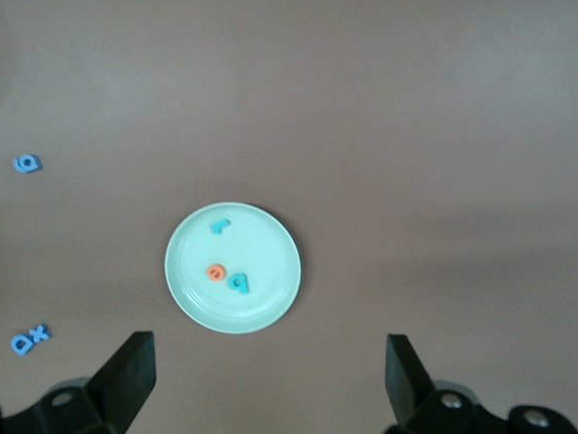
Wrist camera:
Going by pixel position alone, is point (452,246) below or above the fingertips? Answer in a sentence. Point (452,246) appears above the fingertips in the image.
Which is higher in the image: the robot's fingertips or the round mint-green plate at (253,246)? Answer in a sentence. In the image, the round mint-green plate at (253,246) appears higher than the robot's fingertips.
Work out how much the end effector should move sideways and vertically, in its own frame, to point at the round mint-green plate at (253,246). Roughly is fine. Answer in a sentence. In the gripper's frame, pointing the fingers straight at the round mint-green plate at (253,246) calls for a shift of 2 inches left and 2 inches down.
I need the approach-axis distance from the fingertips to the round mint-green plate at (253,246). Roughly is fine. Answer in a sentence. The forward offset of the round mint-green plate at (253,246) from the gripper's fingertips along the gripper's pointing direction is 16 inches.
